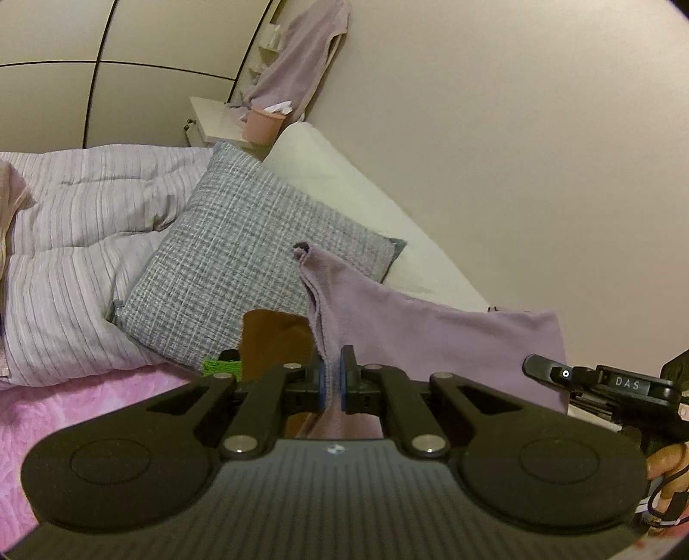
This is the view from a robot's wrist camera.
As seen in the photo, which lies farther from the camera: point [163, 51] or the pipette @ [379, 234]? No pipette in this image.
The grey checked cushion @ [241, 263] vs point [499, 254], which is nearer the lens? The grey checked cushion @ [241, 263].
Locate the bunched striped duvet and estimate the distance from the camera (centimetres). [78, 241], 45.2 centimeters
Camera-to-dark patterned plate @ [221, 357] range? No dark patterned plate visible.
What is the depth separation between point [185, 261] and point [537, 194], the farther of the two? About 14.0 centimeters.
Point [203, 410] or point [385, 20], farther from camera? Point [385, 20].
Where along the depth axis is the bare wall @ [516, 151], counting from the camera? About 57.9 centimeters.
Point [204, 115] and the pink bedspread @ [86, 409]: which is further from the camera? Point [204, 115].
